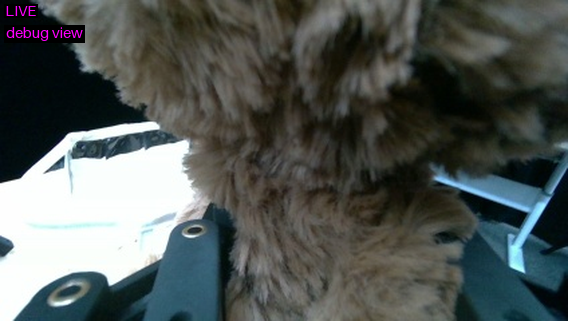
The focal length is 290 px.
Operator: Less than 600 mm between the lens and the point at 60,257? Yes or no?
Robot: yes
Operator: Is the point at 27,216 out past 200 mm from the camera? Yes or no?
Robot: yes
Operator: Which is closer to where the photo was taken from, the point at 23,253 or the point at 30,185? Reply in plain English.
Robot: the point at 23,253
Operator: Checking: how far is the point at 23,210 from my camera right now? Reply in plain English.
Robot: Maybe 492 mm.
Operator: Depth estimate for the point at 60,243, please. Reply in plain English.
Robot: Looks like 442 mm.
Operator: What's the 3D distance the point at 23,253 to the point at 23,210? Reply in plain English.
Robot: Looks like 116 mm.
